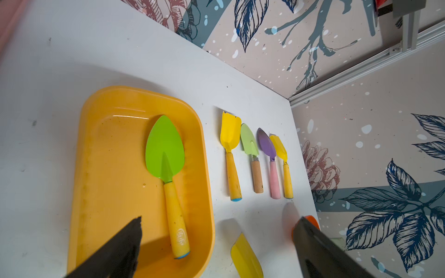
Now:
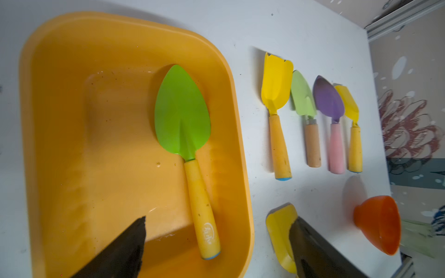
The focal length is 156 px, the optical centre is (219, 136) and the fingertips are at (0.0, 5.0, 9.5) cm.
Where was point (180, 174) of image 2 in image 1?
[160, 193]
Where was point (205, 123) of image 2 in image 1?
[181, 156]
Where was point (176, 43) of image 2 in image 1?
[167, 104]
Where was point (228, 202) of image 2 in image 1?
[195, 215]
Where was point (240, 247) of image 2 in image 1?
[204, 245]
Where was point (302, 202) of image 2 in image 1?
[252, 222]
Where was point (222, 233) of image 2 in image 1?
[191, 239]
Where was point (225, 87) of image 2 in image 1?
[197, 133]
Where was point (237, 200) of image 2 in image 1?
[203, 212]
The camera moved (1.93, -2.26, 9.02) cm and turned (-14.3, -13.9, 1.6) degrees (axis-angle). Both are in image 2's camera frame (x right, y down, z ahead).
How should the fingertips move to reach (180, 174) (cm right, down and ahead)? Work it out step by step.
In image 1: (160, 193)
Lens distortion: small
Corrected for the turn = (160, 193) rotated by (14.3, 13.9, -1.6) degrees = (203, 151)
Parallax in x = 203 - 180 = 23 px
Pixels from centre = 203 - 219 = -16 px
Depth = (focal length × move right - pixels from centre × move ahead) / parallax = (156 × 1.93 - (-16) × 9.02) / 23 = (301.08 - (-144.32)) / 23 = 445.4 / 23 = 19.4 cm
Right of the camera ≈ -4.8 cm
Down from the camera ≈ 4.5 cm
From the fingertips = (right, down, depth) - fingertips = (-4.8, 4.5, 19.4) - (0.0, 5.0, 9.5) = (-4.8, -0.5, 9.9) cm
Between the fingers? no
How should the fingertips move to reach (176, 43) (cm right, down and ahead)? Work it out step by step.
In image 1: (167, 104)
Lens distortion: small
Corrected for the turn = (167, 104) rotated by (14.3, 13.9, -1.6) degrees = (203, 64)
Parallax in x = 203 - 176 = 27 px
Pixels from centre = 203 - 219 = -16 px
Depth = (focal length × move right - pixels from centre × move ahead) / parallax = (156 × 1.93 - (-16) × 9.02) / 27 = (301.08 - (-144.32)) / 27 = 445.4 / 27 = 16.5 cm
Right of the camera ≈ -4.5 cm
Down from the camera ≈ -9.1 cm
From the fingertips = (right, down, depth) - fingertips = (-4.5, -9.1, 16.5) - (0.0, 5.0, 9.5) = (-4.5, -14.1, 7.0) cm
Between the fingers? no
